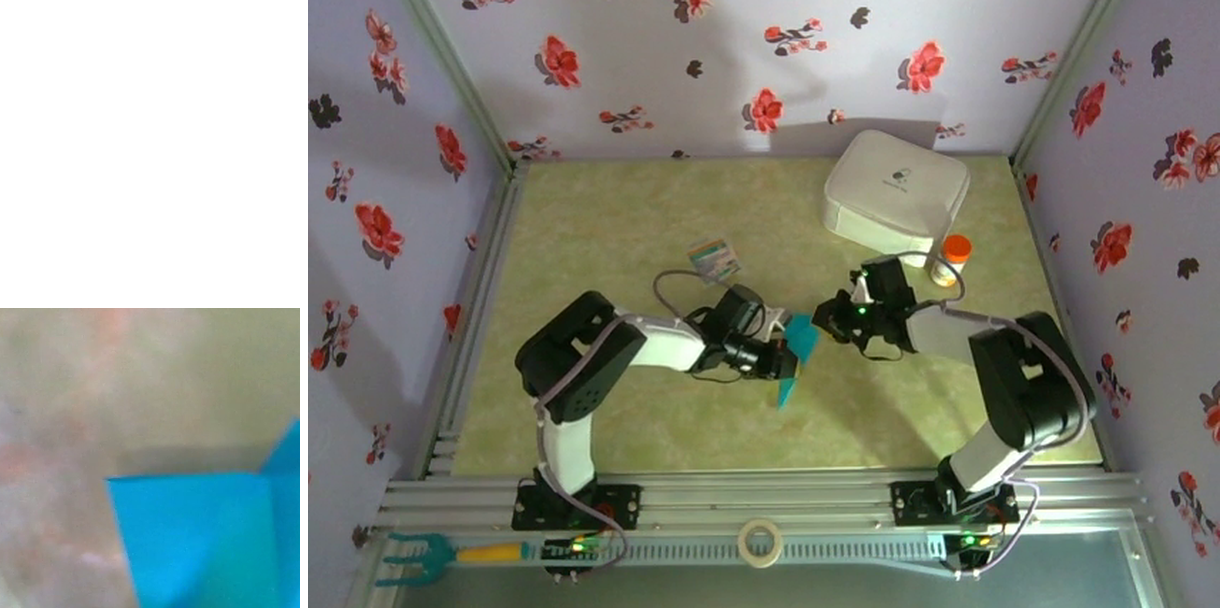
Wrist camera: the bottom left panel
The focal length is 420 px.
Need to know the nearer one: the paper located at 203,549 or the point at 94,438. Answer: the paper located at 203,549
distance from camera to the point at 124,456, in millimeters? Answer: 150 millimeters
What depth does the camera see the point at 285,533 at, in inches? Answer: 4.0 inches
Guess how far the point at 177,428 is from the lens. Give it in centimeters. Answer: 12.7 centimeters
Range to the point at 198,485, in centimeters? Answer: 11.2 centimeters
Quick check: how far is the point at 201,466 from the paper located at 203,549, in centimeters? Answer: 2.4 centimeters
